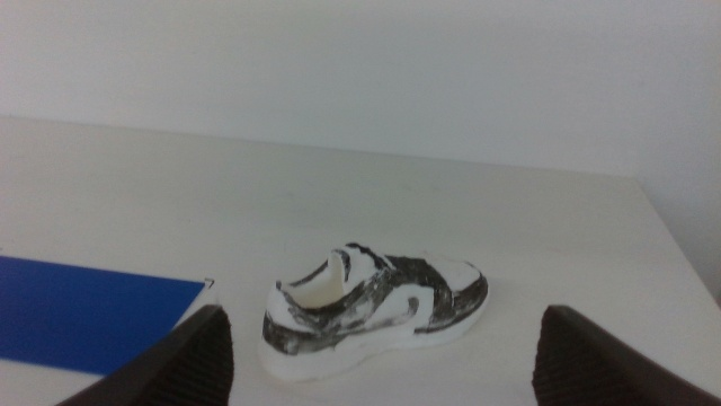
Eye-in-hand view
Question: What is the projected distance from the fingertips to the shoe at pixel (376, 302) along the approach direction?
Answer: 7.5 inches

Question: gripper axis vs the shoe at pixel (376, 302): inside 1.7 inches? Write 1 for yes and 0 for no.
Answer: 0

